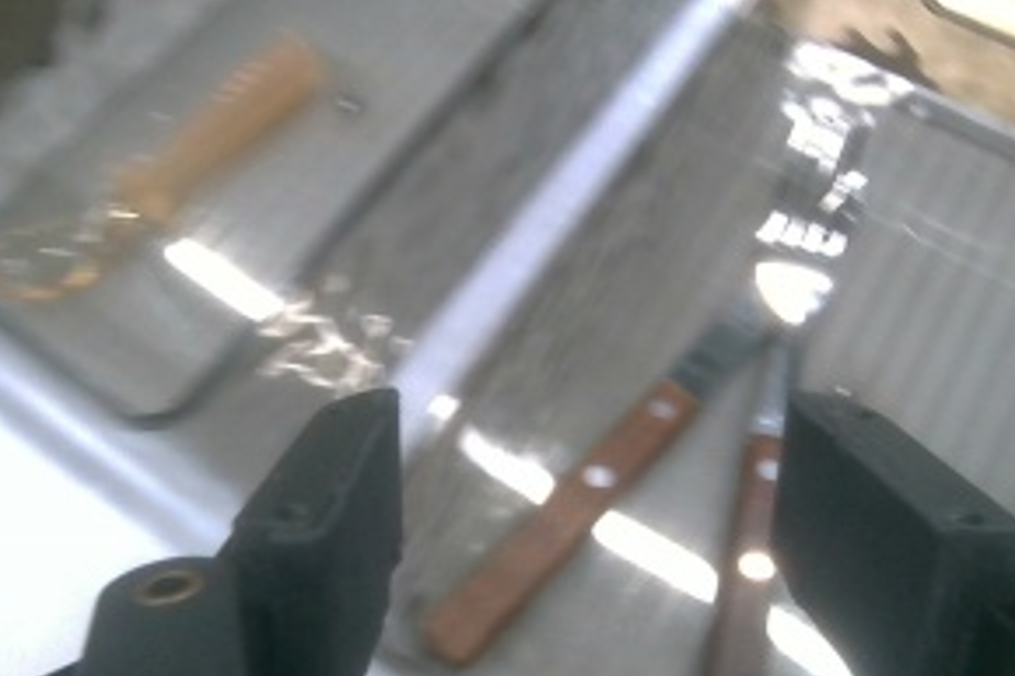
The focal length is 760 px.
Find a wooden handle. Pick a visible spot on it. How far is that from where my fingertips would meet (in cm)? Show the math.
Where the fingertips would meet: at (580, 437), depth ≈ 11.2 cm
Wooden handle: at (481, 604), depth ≈ 20.3 cm
Forward = object depth − fingertip depth = 20.3 − 11.2 = 9.1 cm
Right of the fingertips ≈ -1.9 cm
Down from the fingertips ≈ 5.0 cm
Distance = √(forward² + right² + down²) = √(9.1² + (-1.9)² + 5.0²) = 10.6 cm
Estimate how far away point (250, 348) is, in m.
0.156
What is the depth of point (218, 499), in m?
0.219
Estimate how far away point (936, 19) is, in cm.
25.2
